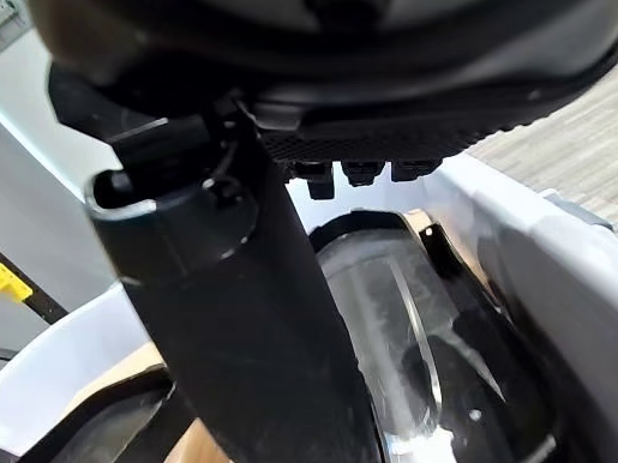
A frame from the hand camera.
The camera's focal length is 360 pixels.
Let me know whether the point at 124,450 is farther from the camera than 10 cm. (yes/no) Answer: yes
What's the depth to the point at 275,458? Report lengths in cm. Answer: 8 cm
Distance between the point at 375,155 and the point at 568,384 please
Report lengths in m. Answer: 0.13 m
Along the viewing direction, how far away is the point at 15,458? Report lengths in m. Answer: 0.30 m
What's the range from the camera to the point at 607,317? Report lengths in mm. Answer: 98 mm
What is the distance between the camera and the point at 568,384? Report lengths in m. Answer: 0.13 m
